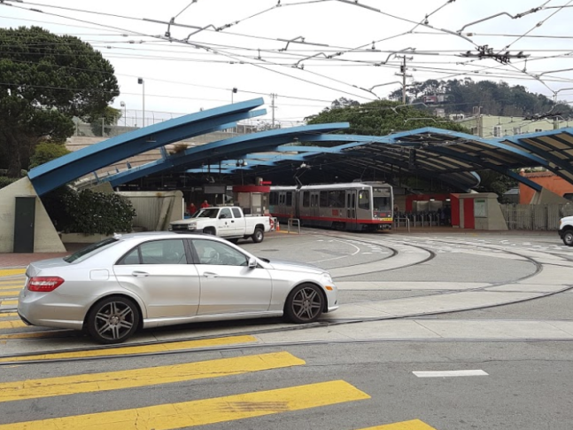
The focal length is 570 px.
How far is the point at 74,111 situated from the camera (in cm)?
3765

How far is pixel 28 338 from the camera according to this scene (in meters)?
7.74

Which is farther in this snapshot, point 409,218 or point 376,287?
point 409,218

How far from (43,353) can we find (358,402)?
399 cm

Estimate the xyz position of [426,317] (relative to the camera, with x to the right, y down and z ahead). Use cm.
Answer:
(227, 167, 926)

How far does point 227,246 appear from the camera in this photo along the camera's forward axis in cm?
831

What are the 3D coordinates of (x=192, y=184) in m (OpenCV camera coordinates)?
(-7.80, -2.50, 47.60)

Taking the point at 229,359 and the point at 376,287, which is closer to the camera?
the point at 229,359

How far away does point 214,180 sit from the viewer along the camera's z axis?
46.7m

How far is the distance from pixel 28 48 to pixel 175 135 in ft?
47.4

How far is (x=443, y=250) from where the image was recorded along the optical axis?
2299 centimetres

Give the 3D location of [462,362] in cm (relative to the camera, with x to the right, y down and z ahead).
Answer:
(206, 172, 668)

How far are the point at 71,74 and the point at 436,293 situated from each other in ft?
99.1

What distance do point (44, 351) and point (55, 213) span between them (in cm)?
2154

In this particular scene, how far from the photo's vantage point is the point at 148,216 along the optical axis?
36.9 metres

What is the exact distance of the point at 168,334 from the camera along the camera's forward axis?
311 inches

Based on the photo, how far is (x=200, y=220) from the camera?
2602 cm

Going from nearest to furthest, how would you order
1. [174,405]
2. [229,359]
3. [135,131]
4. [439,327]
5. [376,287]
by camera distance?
[174,405], [229,359], [439,327], [376,287], [135,131]

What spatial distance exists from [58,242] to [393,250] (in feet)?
44.1

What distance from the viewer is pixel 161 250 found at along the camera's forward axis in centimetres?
787

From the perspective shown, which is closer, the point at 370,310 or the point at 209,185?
the point at 370,310

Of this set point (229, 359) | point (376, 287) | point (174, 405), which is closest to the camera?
point (174, 405)

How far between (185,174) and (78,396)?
41953 mm
